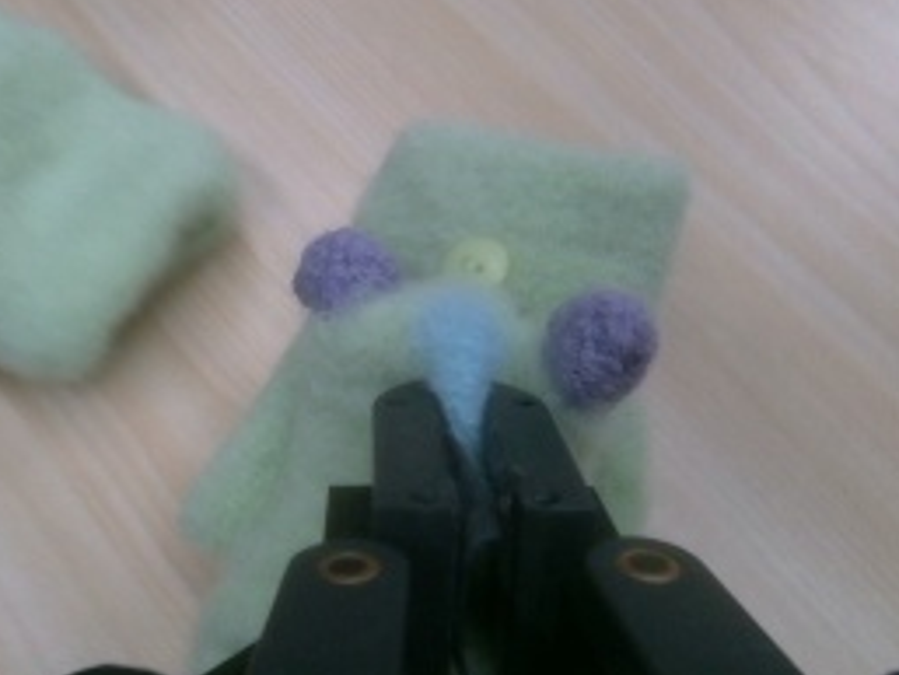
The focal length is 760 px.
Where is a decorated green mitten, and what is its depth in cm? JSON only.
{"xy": [515, 250], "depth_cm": 14.3}
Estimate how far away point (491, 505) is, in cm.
8.7
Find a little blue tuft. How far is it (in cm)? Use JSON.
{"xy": [463, 347], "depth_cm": 11.1}
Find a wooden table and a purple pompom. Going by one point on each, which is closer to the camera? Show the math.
Wooden table: pixel (862, 236), depth ≈ 18.6 cm
Purple pompom: pixel (344, 271), depth ≈ 12.3 cm
Compare the depths: 12.3 < 18.6
Closer to the camera: purple pompom
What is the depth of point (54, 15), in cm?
21.5
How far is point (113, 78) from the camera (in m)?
0.21
